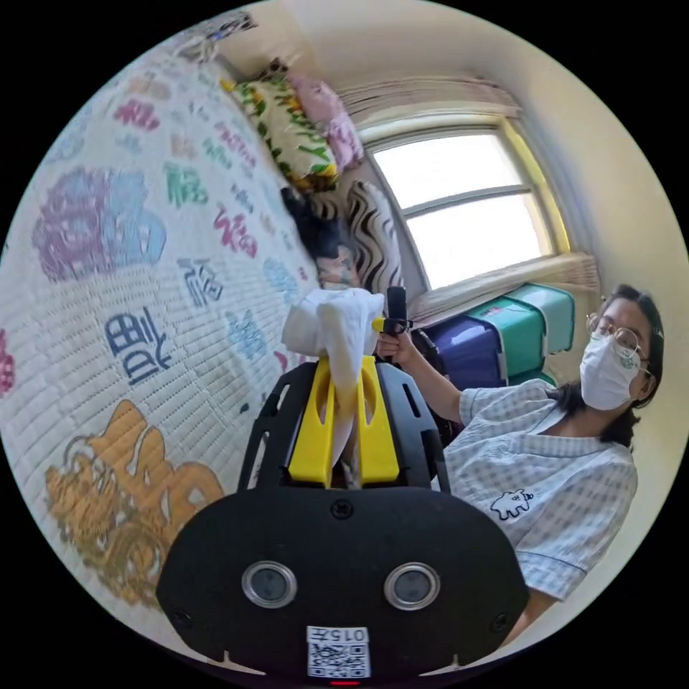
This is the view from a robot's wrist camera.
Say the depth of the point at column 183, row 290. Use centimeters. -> 19.9 cm
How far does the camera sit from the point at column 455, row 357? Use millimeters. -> 961 mm
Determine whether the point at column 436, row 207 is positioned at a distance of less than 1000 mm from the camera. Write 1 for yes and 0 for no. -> 0
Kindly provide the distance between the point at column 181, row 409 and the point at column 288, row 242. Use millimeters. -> 576 mm
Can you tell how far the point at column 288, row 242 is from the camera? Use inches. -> 22.4 in
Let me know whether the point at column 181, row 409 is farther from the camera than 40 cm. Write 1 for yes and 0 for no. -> 0
